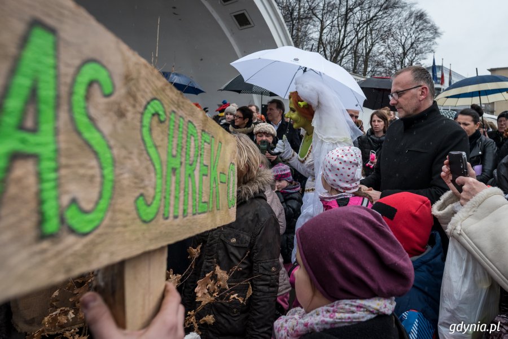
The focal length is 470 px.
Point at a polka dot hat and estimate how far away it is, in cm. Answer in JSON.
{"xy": [343, 168], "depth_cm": 179.6}
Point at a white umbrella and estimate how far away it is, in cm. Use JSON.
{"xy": [294, 66], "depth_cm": 339.5}
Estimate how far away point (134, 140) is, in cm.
76.1
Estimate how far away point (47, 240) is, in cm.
67.2
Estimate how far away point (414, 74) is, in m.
2.004
